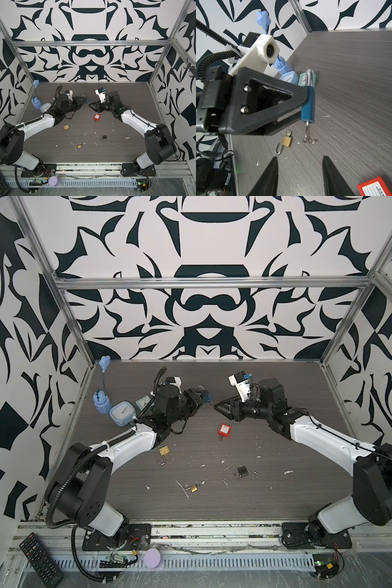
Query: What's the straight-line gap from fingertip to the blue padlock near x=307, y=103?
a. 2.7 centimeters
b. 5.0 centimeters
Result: b
